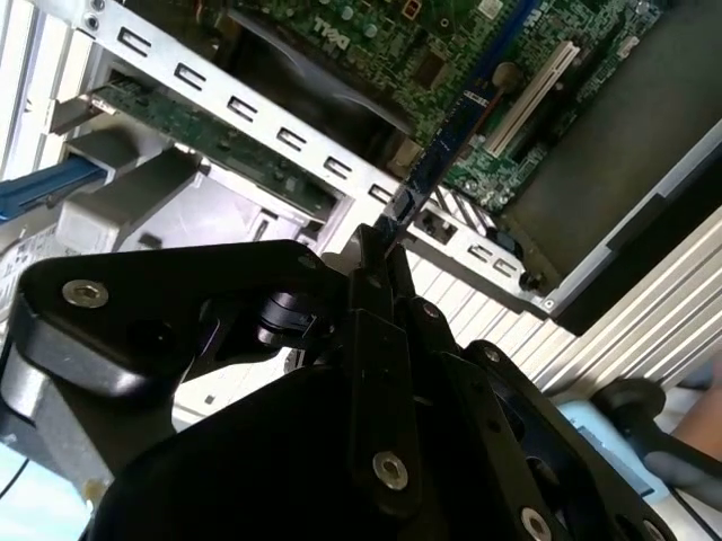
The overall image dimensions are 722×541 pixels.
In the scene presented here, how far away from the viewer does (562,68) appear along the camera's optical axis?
298mm

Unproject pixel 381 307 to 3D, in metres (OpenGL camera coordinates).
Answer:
(0.005, -0.009, -0.108)

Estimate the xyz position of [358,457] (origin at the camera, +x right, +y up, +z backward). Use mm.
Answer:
(0, -26, -63)

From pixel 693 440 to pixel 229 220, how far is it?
2.230ft

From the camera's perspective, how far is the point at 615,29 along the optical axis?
0.295 m

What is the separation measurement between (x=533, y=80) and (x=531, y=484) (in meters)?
0.307

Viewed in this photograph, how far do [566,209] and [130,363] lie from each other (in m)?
0.287

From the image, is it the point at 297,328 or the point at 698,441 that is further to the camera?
the point at 698,441

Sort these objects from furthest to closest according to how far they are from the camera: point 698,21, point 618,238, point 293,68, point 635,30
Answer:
point 635,30, point 698,21, point 618,238, point 293,68

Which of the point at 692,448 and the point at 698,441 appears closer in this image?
the point at 692,448

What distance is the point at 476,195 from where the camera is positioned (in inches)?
14.01

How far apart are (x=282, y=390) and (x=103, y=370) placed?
29 millimetres

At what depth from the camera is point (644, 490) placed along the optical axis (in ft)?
1.655

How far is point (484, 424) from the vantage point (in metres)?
0.079

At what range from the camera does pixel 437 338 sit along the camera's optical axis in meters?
0.112

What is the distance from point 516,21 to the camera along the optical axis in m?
0.296

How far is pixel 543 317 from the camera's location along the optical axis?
0.243 m

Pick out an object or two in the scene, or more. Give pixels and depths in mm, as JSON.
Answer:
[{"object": "motherboard", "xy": [372, 45], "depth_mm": 305}]
